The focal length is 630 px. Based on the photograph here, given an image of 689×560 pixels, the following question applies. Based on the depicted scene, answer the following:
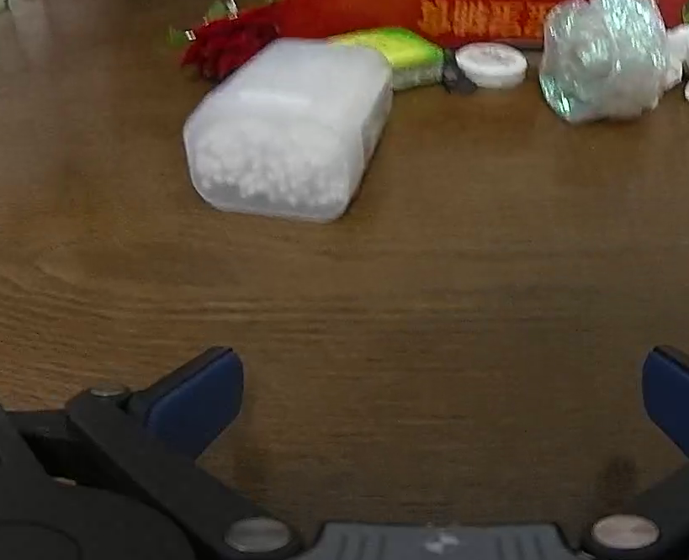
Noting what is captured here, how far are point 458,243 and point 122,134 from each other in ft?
0.602

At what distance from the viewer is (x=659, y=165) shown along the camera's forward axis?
255 mm

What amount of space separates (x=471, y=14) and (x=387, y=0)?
5.1 cm

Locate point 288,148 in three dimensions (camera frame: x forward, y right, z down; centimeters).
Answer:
(21.9, -2.1, -4.6)

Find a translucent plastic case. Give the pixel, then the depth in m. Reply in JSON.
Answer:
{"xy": [290, 130], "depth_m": 0.217}

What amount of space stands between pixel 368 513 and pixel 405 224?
0.385 feet

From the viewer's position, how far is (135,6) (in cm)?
49.2

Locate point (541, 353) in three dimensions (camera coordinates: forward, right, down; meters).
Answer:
(0.180, 0.058, 0.023)

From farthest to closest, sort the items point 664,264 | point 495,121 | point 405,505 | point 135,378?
point 495,121 → point 664,264 → point 135,378 → point 405,505

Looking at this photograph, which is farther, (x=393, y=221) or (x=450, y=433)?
(x=393, y=221)

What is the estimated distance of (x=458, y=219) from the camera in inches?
9.16

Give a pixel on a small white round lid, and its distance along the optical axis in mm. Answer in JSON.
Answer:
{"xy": [490, 66], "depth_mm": 322}

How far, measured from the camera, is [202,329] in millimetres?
197

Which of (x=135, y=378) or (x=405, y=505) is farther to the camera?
(x=135, y=378)

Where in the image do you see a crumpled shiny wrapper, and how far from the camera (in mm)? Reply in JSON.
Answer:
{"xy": [604, 53], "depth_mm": 257}

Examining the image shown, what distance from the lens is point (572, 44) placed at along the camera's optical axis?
0.268 meters

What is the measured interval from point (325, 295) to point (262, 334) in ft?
0.084

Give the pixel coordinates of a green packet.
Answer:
(401, 53)

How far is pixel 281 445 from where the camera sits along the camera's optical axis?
0.163m

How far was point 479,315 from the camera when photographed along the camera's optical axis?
19.4 cm

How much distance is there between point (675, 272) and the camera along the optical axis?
0.201 metres
